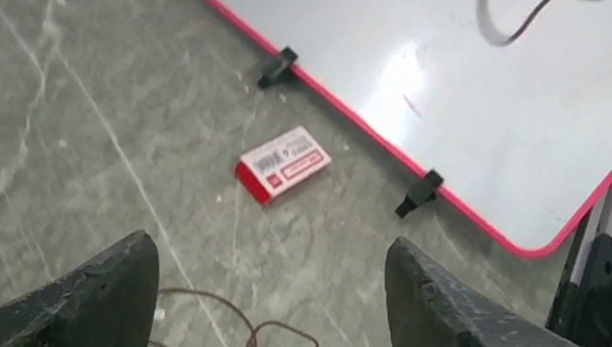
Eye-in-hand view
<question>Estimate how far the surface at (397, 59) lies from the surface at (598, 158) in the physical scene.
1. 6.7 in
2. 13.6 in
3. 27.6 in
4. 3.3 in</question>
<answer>1. 6.7 in</answer>
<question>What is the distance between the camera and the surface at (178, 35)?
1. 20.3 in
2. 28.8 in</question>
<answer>1. 20.3 in</answer>
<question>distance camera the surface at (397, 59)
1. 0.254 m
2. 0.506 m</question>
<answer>2. 0.506 m</answer>
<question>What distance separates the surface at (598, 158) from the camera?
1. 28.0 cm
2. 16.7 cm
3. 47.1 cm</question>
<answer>3. 47.1 cm</answer>
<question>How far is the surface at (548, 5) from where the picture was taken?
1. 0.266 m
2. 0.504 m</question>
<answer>2. 0.504 m</answer>
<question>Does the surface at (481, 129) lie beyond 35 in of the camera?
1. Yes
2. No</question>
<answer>2. No</answer>
